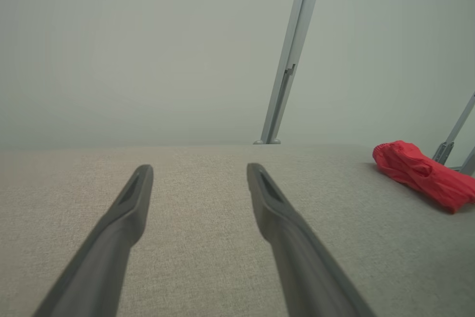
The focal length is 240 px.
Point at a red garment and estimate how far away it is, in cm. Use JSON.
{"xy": [455, 189], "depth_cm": 32.9}
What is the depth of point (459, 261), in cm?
25.7
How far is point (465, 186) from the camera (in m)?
0.330
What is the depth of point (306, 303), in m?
0.057
